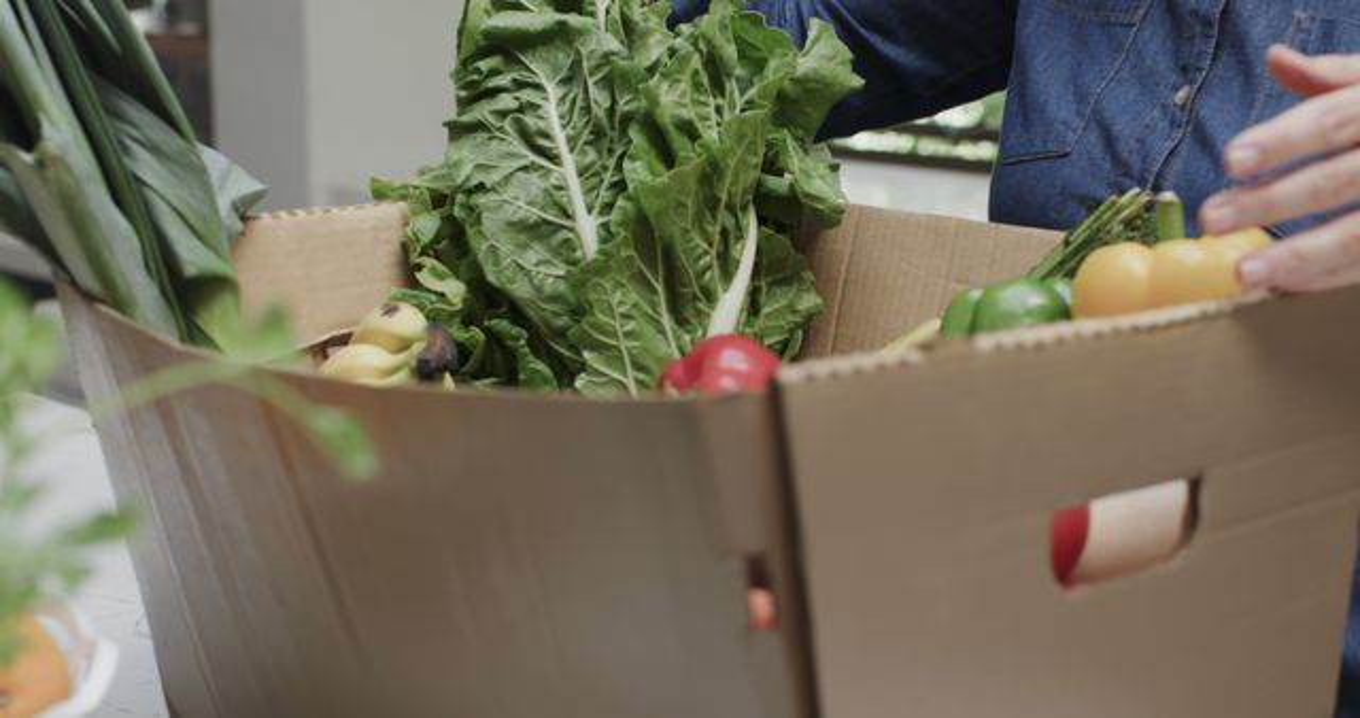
Operator: Quick check: how far is the green leaf @ 540,160 from the yellow banana @ 366,364? (Unit: feet) Answer in JSON.
Robot: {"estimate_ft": 0.8}
